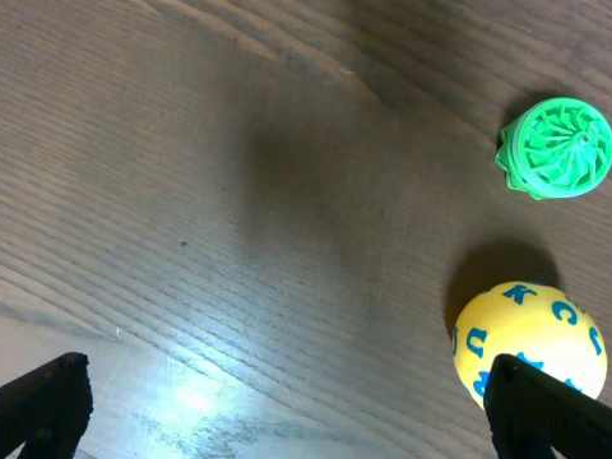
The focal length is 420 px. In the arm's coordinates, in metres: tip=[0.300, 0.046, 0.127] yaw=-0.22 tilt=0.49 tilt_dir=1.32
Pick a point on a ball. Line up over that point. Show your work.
Ball: at (522, 320)
Spot straight below the gripper: (275, 299)
Error right in the image ~ 0.107 m
Error up in the image ~ -0.001 m
Image right, in the arm's axes = (cos(yaw), sin(yaw)) = (cos(-0.22), sin(-0.22)) = (0.976, -0.218)
Image up, in the arm's axes = (-sin(yaw), cos(yaw)) = (0.218, 0.976)
Move = error right * image right + error up * image up = 0.107 * (0.976, -0.218) + (-0.001) * (0.218, 0.976) = (0.104, -0.024) m
Target = tip + move = (0.300, 0.046) + (0.104, -0.024) = (0.404, 0.022) m
Distance to move = sqrt(0.104**2 + (-0.024)**2) = 0.107 m
Lined up before the move (within 0.02 m)? 0.107 >= 0.02, so no
